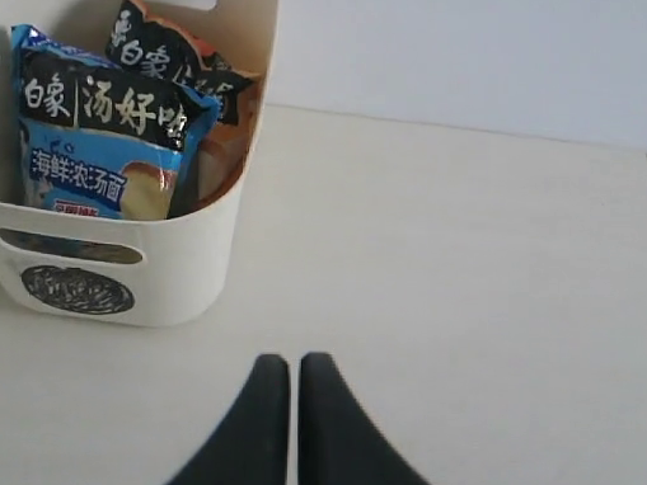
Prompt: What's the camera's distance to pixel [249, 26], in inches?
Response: Approximately 17.6 in.

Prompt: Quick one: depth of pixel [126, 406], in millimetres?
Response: Roughly 405 mm.

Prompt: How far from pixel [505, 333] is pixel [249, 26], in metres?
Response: About 0.294 m, straight-line.

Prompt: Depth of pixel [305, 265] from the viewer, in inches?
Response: The depth is 19.1 in.

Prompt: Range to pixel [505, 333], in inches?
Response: Close to 18.7 in.

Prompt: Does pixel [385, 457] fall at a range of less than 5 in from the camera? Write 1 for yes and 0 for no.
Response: 1

